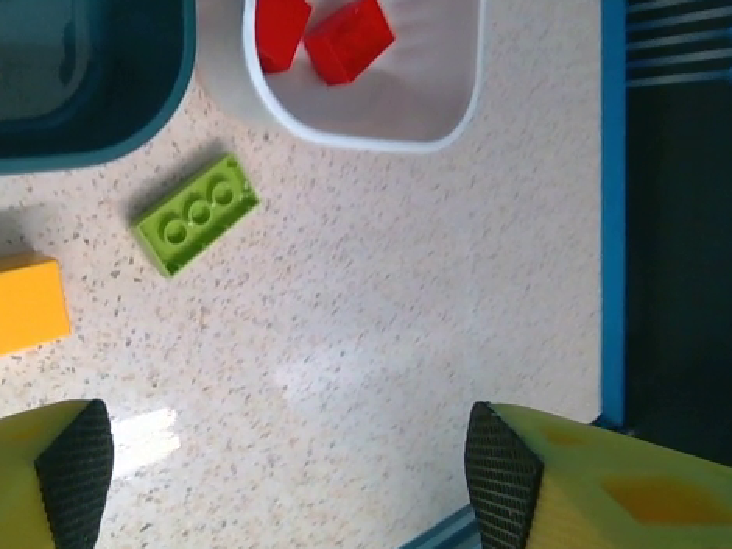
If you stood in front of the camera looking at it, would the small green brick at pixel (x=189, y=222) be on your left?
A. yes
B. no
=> B.
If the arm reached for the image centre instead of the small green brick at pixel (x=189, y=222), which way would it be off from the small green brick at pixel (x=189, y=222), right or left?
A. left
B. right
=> B.
